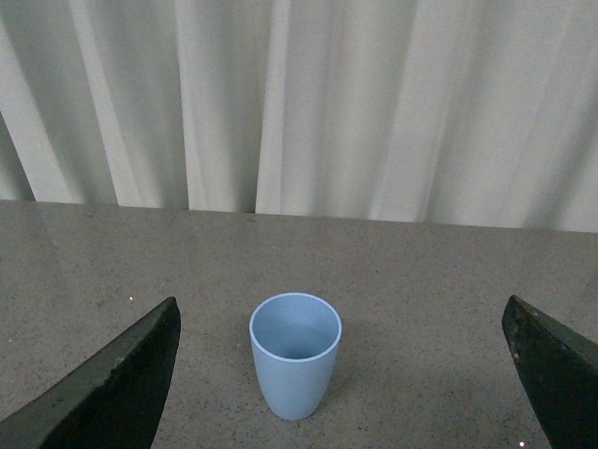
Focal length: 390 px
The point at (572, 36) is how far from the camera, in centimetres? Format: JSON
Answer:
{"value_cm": 51.5}
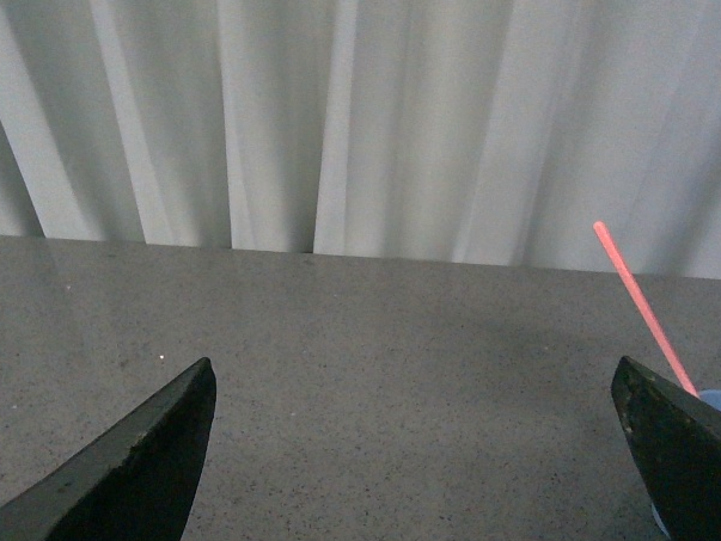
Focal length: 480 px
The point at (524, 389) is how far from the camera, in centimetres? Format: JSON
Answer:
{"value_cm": 48.2}
